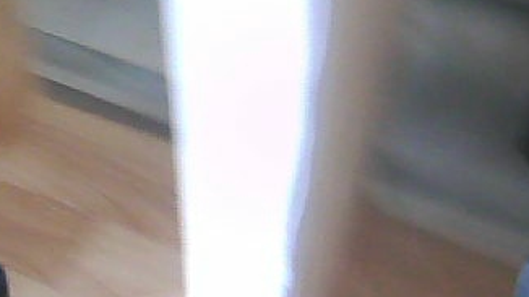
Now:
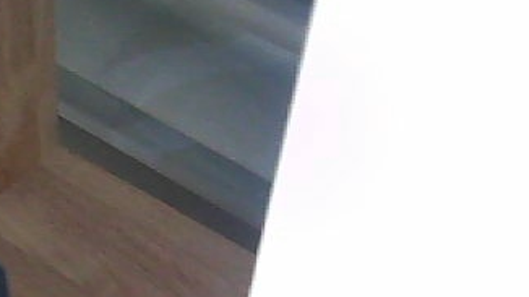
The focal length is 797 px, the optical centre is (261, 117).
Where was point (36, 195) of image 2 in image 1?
[29, 143]
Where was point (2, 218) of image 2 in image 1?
[2, 166]
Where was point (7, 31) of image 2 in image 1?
out of view
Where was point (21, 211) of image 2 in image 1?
[18, 159]
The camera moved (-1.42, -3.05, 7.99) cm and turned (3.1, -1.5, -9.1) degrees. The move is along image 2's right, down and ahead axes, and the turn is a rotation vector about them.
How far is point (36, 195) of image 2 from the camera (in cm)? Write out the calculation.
Same point in image 1: (29, 143)
Lens distortion: small
With the camera's turn undone = (29, 143) rotated by (-3.1, 1.5, 9.1) degrees = (46, 151)
Disparity in y = 151 − 195 = -44 px
Pixels from centre = 151 − 117 = 34 px
Depth = (focal length × move down − pixels from centre × move ahead) / disparity = (797 × (-3.05) − 34 × 7.99) / (-44) = (-2430.85 − 271.66) / (-44) = -2702.51 / (-44) = 61.4 cm
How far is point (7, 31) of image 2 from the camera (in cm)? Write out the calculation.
Same point in image 1: out of view, so can't triangulate
Estimated depth ≈ 53.5 cm
